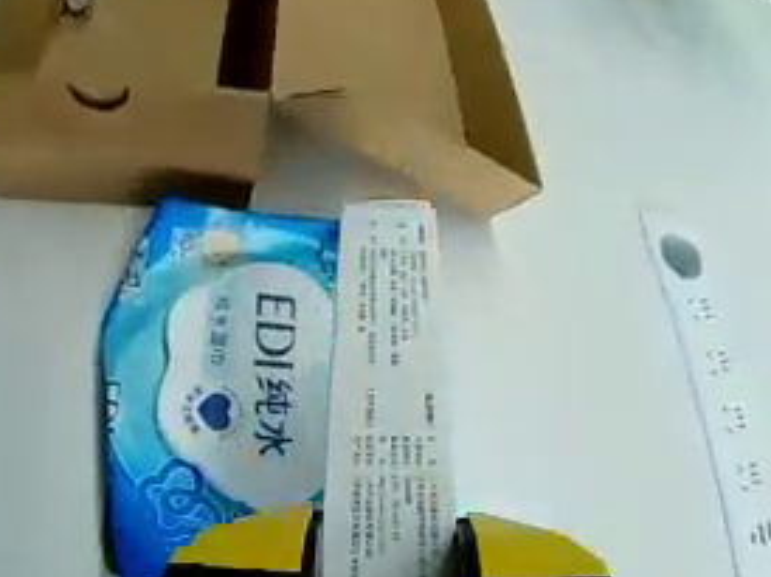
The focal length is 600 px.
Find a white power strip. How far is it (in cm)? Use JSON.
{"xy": [735, 417], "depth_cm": 34.8}
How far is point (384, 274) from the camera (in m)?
0.148
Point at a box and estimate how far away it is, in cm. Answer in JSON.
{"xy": [389, 482], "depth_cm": 11.4}
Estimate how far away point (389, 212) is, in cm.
16.1
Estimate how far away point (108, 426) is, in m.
0.208
